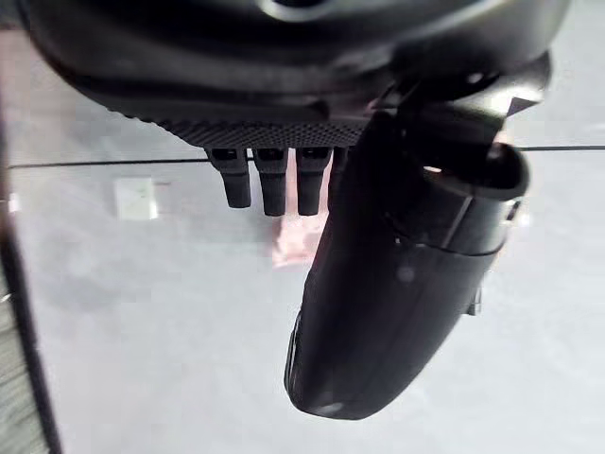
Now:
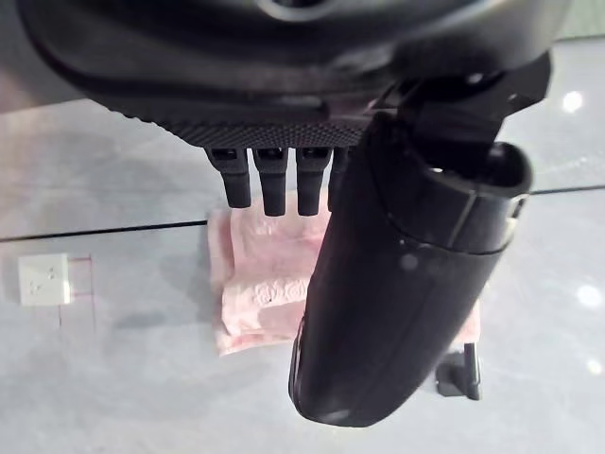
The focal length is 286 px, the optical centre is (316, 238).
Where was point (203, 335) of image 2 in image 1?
[261, 252]
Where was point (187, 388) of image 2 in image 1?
[245, 286]
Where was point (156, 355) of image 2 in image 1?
[223, 261]
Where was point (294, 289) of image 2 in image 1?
hidden
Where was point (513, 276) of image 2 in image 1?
hidden
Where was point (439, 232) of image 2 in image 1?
on the gripper
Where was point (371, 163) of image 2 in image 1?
on the gripper
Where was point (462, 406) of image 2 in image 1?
hidden
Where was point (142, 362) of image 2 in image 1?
[212, 266]
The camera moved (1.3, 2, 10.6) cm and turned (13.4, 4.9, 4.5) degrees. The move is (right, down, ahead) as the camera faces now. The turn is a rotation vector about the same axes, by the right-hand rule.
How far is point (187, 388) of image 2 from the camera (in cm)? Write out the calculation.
Match in image 1: (245, 286)
Lens distortion: small
With the camera's turn undone = (245, 286) rotated by (-13.4, -4.9, -4.5) degrees = (219, 368)
Parallax in x = 219 - 187 = 32 px
Pixels from centre = 219 - 316 = -97 px
Depth = (focal length × move right - pixels from centre × move ahead) / parallax = (286 × 1.3 - (-97) × 10.6) / 32 = (371.8 - (-1028.2)) / 32 = 1400 / 32 = 43.8 cm
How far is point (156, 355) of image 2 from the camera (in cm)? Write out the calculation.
Match in image 1: (223, 261)
Lens distortion: small
With the camera's turn undone = (223, 261) rotated by (-13.4, -4.9, -4.5) degrees = (194, 342)
Parallax in x = 194 - 156 = 38 px
Pixels from centre = 194 - 316 = -122 px
Depth = (focal length × move right - pixels from centre × move ahead) / parallax = (286 × 1.3 - (-122) × 10.6) / 38 = (371.8 - (-1293.2)) / 38 = 1665 / 38 = 43.8 cm
